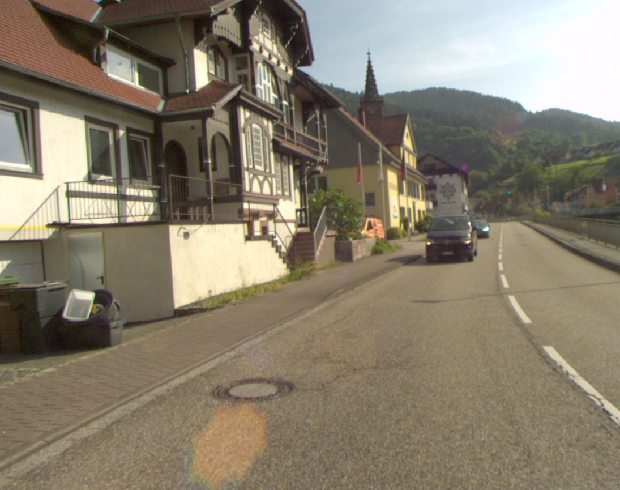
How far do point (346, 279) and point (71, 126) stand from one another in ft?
25.9

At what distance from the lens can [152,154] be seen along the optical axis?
1465cm

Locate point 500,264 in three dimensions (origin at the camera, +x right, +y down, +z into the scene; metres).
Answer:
(7.83, 0.78, 20.00)

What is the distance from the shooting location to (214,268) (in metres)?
12.3

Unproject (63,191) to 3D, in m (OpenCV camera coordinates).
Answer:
(-5.08, -1.15, 11.90)

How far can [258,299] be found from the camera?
12204 millimetres

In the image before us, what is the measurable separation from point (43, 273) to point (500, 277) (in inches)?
482

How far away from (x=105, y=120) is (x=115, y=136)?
0.46m

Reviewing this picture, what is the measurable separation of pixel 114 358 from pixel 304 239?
1254cm

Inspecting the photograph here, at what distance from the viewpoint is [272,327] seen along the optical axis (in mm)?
8959

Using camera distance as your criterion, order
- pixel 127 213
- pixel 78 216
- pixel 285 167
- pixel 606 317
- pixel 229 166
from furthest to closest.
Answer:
pixel 285 167
pixel 229 166
pixel 127 213
pixel 78 216
pixel 606 317

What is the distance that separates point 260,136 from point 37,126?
22.6ft

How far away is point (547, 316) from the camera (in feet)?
30.1

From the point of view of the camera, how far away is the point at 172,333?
931 centimetres

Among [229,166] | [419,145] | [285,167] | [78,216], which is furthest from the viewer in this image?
[419,145]

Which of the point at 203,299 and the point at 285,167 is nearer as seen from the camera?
the point at 203,299

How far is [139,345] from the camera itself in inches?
321

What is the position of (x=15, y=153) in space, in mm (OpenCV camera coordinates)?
(-5776, -1861, 11402)

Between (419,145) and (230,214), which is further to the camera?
(419,145)

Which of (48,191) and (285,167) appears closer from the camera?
(48,191)

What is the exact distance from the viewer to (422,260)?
2339 centimetres

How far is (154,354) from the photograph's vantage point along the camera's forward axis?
7.50 m

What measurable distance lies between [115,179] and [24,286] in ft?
10.6
